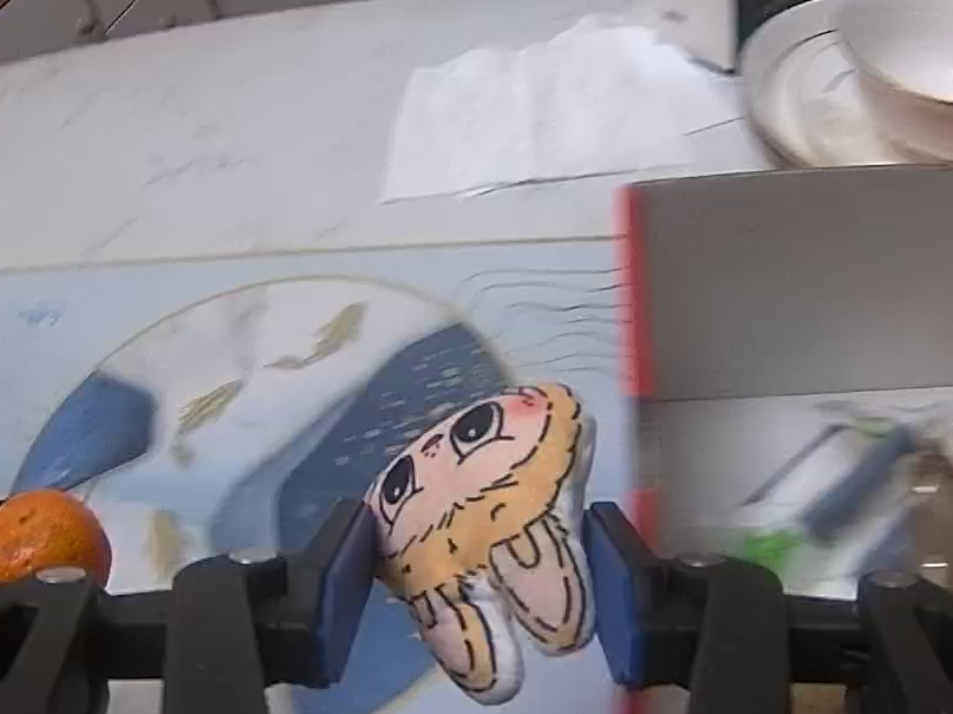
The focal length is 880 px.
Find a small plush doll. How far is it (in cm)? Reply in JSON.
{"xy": [488, 523], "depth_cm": 13.1}
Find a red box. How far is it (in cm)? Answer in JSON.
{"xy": [951, 267], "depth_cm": 27.9}
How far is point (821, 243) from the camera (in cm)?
28.0
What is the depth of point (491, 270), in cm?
42.2
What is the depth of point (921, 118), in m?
0.331
